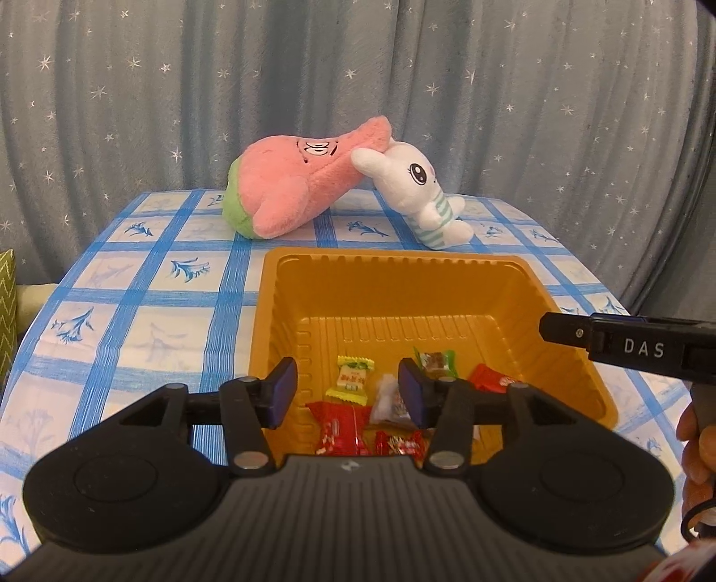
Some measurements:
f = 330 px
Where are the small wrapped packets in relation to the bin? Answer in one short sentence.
The small wrapped packets are inside the bin.
what is distance of the red packet @ (340,432) to the camera
No need to be exact.
Around 0.20 meters
Seen from the camera, which is farther off, the point at (142,187) or the orange tray @ (448,264)?
The point at (142,187)
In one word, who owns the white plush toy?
Unknown
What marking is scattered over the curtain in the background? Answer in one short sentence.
The curtain is scattered with small, light-coloured stars.
Camera-to-green-wrapped candy @ (435,361) range? No need to be exact.
Around 0.28 meters
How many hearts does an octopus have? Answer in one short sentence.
An octopus has three hearts.
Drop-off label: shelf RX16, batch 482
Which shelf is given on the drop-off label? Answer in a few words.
Shelf RX16
What's the z-distance of the yellow candy @ (354,375) from the camera? No need to be exact.
Around 0.26 meters
